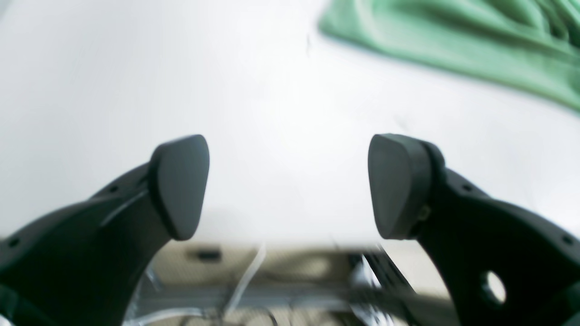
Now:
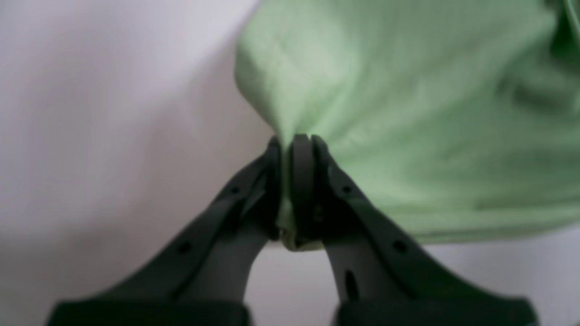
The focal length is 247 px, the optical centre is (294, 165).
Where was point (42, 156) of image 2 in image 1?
[51, 50]
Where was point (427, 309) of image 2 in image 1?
on the gripper
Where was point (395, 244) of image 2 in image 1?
on the gripper
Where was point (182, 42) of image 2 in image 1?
out of view
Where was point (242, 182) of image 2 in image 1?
on the gripper
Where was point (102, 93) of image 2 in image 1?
[119, 13]
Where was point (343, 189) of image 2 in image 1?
on the gripper
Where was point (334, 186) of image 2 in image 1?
on the gripper
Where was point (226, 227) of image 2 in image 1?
on the gripper
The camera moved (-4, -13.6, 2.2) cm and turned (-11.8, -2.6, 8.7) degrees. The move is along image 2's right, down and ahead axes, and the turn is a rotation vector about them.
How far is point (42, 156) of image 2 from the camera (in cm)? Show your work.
In image 1: (51, 50)
Lens distortion: too large to triangulate
Estimated depth ≈ 23.9 cm
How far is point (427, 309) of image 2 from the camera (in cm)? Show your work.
In image 1: it moves with the camera, so can't triangulate
Estimated depth ≈ 3.9 cm
